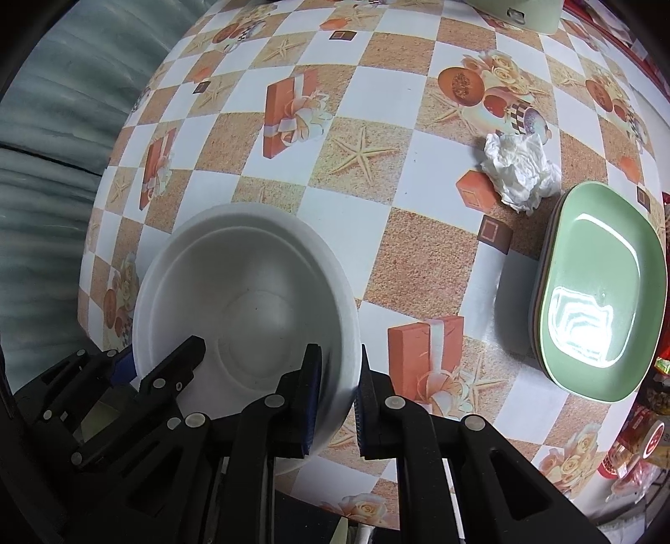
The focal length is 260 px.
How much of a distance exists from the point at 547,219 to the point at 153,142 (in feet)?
1.360

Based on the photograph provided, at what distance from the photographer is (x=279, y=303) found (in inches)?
5.57

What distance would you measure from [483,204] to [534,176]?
0.148 ft

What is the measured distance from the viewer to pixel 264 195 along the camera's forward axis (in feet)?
0.610

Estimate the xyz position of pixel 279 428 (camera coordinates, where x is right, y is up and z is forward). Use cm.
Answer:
(-1.8, -4.3, 6.9)

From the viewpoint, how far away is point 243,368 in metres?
0.149

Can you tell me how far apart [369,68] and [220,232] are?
19.3cm

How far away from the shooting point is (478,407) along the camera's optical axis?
0.150m

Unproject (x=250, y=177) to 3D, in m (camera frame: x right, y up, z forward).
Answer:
(-0.071, 0.088, 0.189)

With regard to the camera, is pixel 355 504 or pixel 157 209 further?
pixel 157 209

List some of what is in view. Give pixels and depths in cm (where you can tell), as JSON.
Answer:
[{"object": "green plate", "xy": [603, 289]}, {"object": "crumpled tissue", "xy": [521, 172], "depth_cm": 12.6}, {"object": "checked tablecloth", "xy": [377, 176], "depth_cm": 16.6}]

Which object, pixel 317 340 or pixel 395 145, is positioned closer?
pixel 317 340

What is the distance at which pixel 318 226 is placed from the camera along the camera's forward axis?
176mm

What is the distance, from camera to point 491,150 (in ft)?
0.447

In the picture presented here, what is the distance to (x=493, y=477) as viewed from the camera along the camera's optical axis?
4.1cm

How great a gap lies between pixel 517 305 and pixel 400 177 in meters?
0.120

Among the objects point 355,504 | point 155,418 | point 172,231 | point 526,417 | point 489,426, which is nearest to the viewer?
point 489,426

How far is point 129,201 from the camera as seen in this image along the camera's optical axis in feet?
0.758
